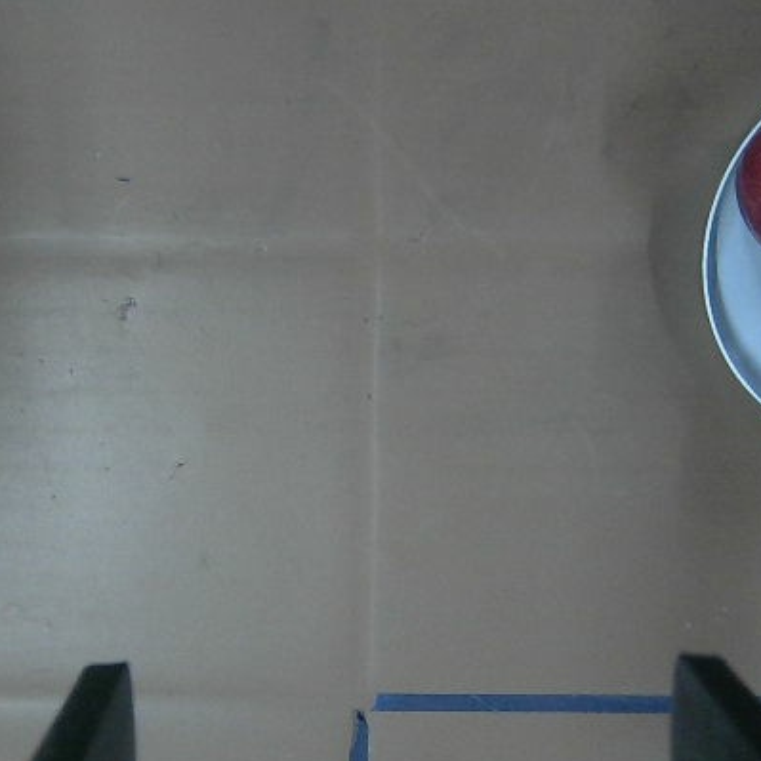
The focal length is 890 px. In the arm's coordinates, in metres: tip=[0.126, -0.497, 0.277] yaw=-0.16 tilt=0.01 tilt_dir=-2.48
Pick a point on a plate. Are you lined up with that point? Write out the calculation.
Plate: pixel (727, 313)
Spot straight below the gripper: (366, 419)
Offset right in the image ≈ 0.166 m
Offset up in the image ≈ 0.049 m
Image right, in the arm's axes = (cos(yaw), sin(yaw)) = (cos(-0.16), sin(-0.16)) = (0.987, -0.159)
Image up, in the arm's axes = (-sin(yaw), cos(yaw)) = (0.159, 0.987)
Move = offset right × image right + offset up × image up = 0.166 × (0.987, -0.159) + 0.049 × (0.159, 0.987) = (0.172, 0.022) m
Goal = tip + move = (0.126, -0.497) + (0.172, 0.022) = (0.298, -0.475) m
Length of the move = √(0.172² + 0.022²) = 0.173 m
Lined up (within 0.02 m)? 0.173 ≥ 0.02, so no
